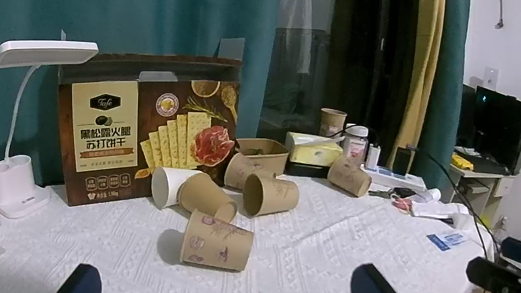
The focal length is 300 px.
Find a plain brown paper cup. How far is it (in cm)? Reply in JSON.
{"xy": [266, 196], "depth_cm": 48.4}
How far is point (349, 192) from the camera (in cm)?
62.5
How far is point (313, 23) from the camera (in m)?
1.325
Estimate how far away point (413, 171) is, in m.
1.097
